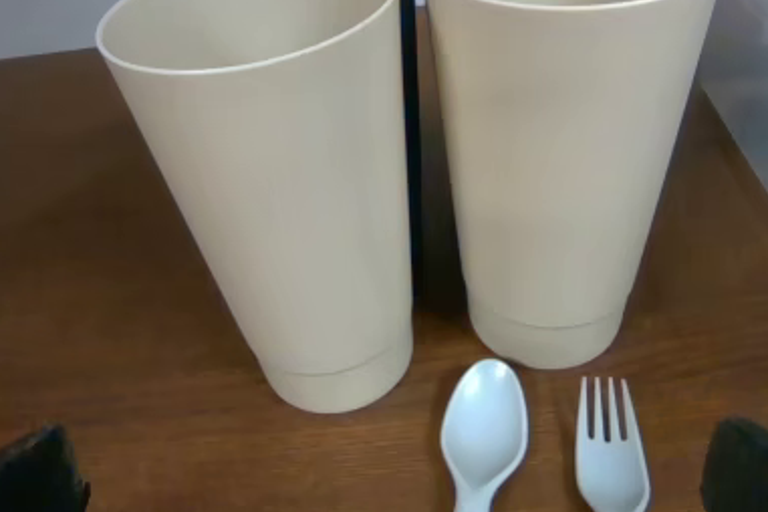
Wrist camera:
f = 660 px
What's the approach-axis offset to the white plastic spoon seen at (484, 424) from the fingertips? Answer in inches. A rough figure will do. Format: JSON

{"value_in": 5}

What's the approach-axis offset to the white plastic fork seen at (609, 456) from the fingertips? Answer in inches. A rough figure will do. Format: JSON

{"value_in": 4}

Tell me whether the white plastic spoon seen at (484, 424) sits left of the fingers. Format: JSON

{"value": false}

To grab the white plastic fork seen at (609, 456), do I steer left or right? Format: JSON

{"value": "right"}

